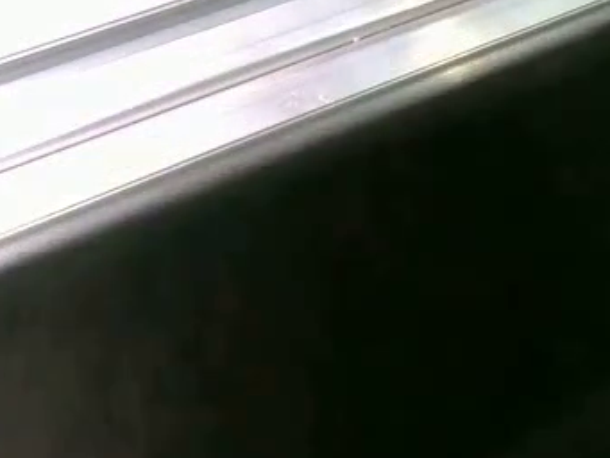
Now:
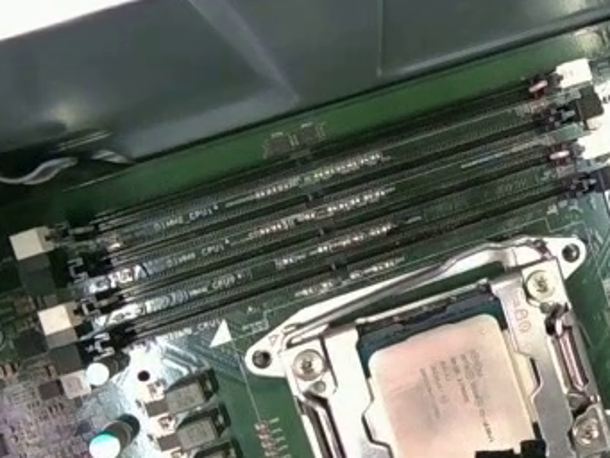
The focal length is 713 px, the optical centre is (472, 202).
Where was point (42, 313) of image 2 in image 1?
out of view
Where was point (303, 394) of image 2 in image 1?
out of view
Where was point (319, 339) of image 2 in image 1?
out of view
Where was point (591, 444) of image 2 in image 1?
out of view
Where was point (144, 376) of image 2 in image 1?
out of view
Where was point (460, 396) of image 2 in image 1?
out of view
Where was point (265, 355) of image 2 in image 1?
out of view
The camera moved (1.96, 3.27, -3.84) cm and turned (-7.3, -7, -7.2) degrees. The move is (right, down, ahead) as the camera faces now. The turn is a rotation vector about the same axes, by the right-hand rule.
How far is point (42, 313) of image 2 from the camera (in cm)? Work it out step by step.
Same point in image 1: out of view, so can't triangulate
Depth ≈ 17.6 cm
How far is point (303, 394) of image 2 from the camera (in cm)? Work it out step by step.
Same point in image 1: out of view, so can't triangulate
Depth ≈ 19.8 cm
